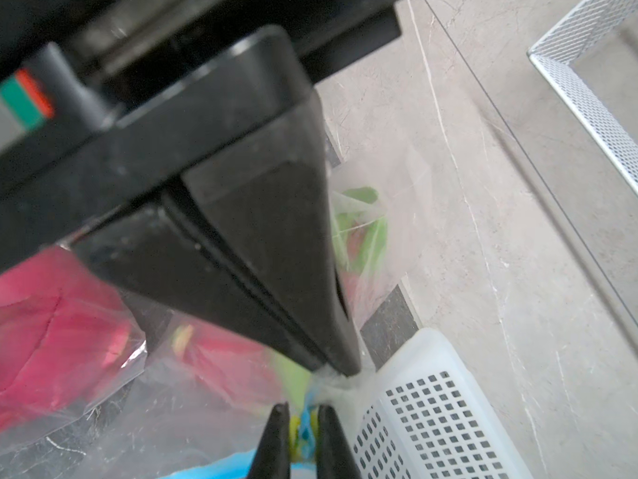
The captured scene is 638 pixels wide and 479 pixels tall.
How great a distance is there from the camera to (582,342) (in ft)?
1.232

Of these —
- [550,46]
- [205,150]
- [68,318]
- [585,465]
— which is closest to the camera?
[205,150]

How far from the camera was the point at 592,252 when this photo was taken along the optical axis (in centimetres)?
36.0

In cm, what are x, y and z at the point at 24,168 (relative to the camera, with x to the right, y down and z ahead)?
(-4.3, -1.0, 4.5)

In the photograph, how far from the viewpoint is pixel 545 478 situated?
41.7 cm

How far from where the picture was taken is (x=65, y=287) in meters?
0.173

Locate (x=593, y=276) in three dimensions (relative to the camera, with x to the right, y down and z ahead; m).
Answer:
(0.305, 0.039, 0.362)

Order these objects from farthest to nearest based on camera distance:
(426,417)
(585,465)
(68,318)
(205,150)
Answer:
(585,465)
(426,417)
(68,318)
(205,150)

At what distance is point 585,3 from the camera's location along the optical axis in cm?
25.7

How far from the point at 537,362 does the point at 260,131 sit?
0.488 metres

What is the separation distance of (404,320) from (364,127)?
0.310 meters

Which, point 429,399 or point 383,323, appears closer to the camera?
point 429,399

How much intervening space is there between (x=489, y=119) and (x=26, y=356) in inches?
19.53

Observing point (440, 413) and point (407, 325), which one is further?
point (407, 325)

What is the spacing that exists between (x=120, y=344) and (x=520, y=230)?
0.441 meters

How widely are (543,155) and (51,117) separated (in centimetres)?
46.1

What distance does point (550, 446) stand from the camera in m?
0.411

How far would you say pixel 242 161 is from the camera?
4.8 centimetres

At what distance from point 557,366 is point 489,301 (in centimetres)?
9.8

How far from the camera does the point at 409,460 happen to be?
0.350m

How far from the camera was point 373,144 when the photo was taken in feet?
1.788

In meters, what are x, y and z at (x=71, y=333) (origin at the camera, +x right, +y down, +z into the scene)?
(-0.140, 0.049, 0.172)
